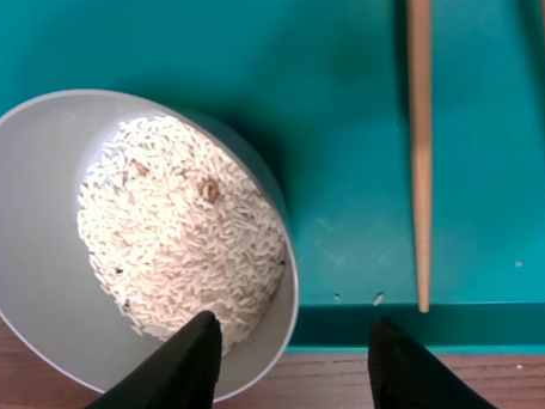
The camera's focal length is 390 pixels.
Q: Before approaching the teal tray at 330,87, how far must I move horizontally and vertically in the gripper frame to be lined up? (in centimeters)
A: The gripper should go 1 centimeter to the right and 4 centimeters up.
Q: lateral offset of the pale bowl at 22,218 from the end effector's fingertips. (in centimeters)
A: 11 centimeters to the left.
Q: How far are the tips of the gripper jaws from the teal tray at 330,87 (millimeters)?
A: It measures 88 millimeters.
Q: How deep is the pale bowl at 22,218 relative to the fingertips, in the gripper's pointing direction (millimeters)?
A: 58 millimeters forward.
